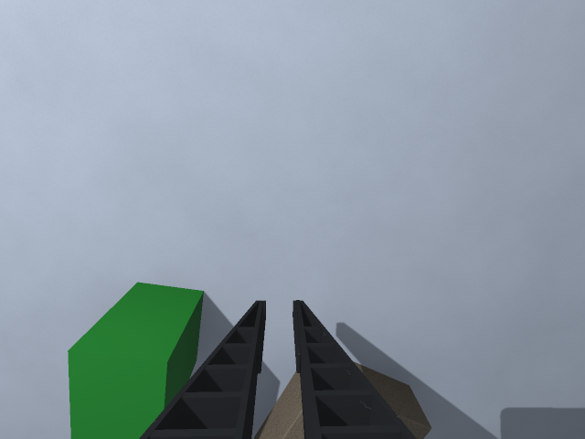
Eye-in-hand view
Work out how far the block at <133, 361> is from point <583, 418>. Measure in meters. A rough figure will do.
I'd say 0.30 m.
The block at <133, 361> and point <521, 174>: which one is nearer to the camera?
The nearer one is the block at <133, 361>.
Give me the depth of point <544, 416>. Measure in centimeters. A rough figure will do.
It's 20 cm away.
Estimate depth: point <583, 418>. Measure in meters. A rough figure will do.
0.20 m, roughly.
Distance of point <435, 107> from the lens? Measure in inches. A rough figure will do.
I'd say 6 in.
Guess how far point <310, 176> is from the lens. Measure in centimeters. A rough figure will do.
Depth: 15 cm.
